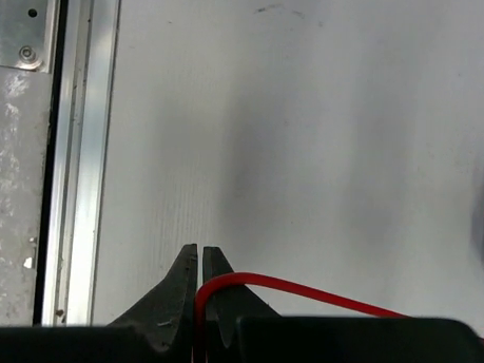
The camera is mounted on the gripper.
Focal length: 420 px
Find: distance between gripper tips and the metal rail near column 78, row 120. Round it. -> Close to 21cm.
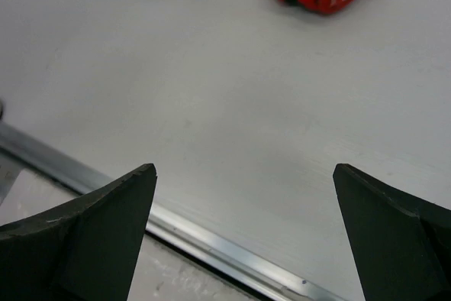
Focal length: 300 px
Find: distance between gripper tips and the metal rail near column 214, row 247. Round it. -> Close to 26cm.
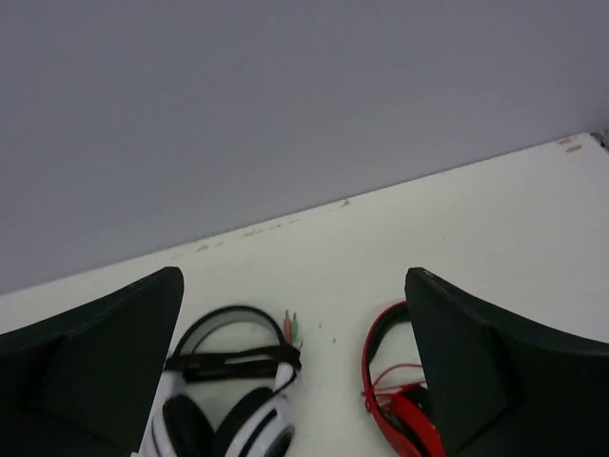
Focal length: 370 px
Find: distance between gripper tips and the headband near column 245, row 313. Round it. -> Close to 34cm.
